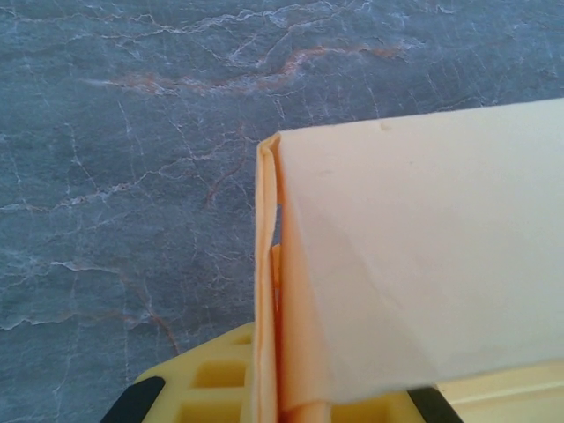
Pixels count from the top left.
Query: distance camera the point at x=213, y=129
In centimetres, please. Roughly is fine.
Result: 16 cm
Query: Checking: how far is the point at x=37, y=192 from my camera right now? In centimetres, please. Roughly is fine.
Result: 13 cm
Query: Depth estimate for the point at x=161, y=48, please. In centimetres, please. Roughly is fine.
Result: 16 cm
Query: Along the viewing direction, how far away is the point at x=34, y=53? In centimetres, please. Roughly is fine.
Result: 15 cm
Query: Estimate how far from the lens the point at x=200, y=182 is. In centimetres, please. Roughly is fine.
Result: 15 cm
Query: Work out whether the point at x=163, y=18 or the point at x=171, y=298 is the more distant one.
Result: the point at x=163, y=18
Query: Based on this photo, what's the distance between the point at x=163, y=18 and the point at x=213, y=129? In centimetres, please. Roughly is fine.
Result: 6 cm
